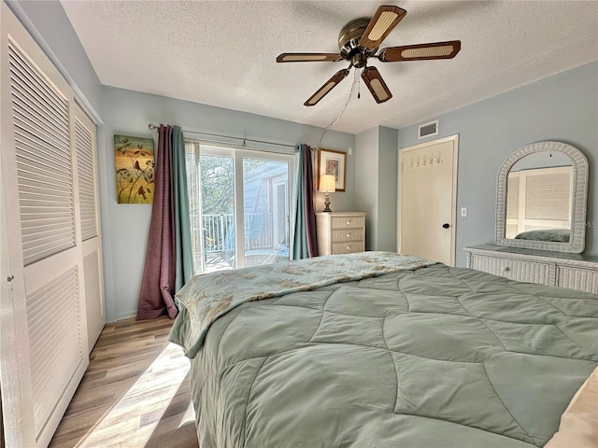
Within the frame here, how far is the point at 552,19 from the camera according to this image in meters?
1.64

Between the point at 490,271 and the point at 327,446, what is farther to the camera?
the point at 490,271

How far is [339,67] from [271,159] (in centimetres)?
151

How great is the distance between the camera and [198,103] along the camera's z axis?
287cm

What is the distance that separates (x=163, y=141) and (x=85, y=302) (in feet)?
5.50

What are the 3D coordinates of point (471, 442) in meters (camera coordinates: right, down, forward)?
(0.29, 0.37, 0.42)

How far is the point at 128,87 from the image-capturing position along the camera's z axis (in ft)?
8.27

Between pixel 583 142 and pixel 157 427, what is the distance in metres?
3.83

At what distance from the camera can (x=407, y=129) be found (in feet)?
11.9

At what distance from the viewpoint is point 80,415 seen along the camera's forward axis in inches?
55.6

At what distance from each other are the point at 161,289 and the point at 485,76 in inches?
152

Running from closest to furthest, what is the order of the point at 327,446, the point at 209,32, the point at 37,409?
the point at 327,446 → the point at 37,409 → the point at 209,32

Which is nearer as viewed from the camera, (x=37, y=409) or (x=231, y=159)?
(x=37, y=409)

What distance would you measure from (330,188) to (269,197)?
33.8 inches

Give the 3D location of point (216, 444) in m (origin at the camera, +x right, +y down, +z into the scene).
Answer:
(-0.26, 0.70, 0.79)

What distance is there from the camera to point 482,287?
1231 mm

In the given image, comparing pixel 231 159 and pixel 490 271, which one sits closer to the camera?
pixel 490 271

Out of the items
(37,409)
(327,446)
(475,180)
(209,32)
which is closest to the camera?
(327,446)

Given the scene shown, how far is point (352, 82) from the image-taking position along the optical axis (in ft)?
7.91

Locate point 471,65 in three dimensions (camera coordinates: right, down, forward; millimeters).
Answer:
(1501, -1379, 2158)

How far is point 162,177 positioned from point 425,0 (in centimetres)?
264

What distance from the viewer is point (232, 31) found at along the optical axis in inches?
68.4

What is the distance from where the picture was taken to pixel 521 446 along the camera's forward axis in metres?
0.41
